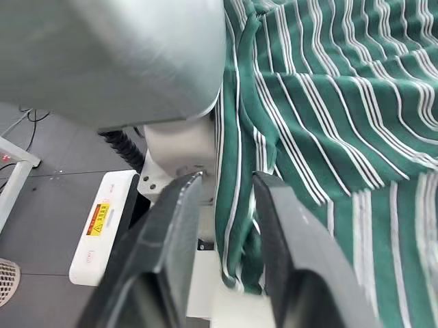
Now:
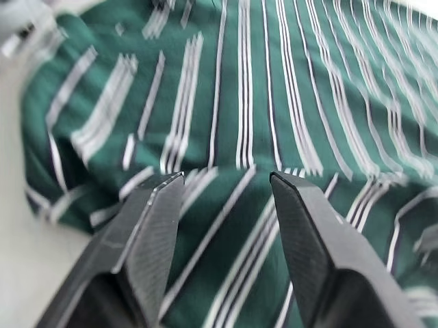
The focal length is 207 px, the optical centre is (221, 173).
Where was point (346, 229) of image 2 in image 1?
on the gripper
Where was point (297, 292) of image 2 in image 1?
on the gripper
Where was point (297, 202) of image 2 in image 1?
on the gripper
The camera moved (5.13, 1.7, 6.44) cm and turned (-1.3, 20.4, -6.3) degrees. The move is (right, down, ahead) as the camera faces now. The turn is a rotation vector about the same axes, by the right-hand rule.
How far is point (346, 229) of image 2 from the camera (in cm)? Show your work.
Match in image 1: it moves with the camera, so can't triangulate
Depth by eye ≈ 6.0 cm
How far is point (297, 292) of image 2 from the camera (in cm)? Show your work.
Match in image 1: it moves with the camera, so can't triangulate
Depth by eye ≈ 6.9 cm
